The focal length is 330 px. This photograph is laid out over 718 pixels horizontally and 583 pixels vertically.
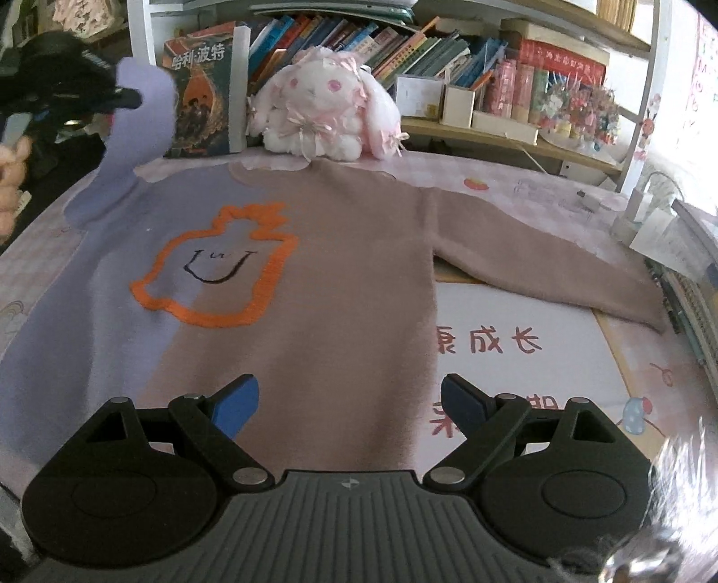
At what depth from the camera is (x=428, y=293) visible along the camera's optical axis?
254mm

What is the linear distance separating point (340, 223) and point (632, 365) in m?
0.31

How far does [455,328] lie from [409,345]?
0.161 ft

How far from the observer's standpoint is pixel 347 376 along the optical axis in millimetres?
206

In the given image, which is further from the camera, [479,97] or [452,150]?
[452,150]

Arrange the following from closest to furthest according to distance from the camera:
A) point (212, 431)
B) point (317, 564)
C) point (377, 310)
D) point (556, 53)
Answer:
point (317, 564) → point (212, 431) → point (377, 310) → point (556, 53)

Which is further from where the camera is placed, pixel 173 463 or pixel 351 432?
pixel 351 432

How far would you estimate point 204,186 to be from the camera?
1.292 ft

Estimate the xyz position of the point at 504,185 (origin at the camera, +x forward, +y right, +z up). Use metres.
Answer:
(0.434, 0.231, 0.166)

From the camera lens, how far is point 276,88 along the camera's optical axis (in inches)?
16.59

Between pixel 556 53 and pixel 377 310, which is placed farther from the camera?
pixel 556 53

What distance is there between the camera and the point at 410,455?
16.7 centimetres

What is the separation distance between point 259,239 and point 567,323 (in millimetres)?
294

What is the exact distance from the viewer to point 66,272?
10.74 inches

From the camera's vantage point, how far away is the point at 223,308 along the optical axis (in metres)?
0.25

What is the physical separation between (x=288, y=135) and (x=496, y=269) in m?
0.35

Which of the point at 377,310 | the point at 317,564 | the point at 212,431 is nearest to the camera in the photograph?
the point at 317,564

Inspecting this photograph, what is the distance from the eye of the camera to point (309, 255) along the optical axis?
29.0 centimetres

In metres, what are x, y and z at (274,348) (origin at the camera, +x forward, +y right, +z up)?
(0.220, -0.049, -0.033)

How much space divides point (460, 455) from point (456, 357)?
0.17 metres

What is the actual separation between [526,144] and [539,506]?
0.61 m

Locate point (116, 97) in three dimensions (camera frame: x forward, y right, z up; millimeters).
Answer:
(185, -185, 162)

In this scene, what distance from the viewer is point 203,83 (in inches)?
16.72
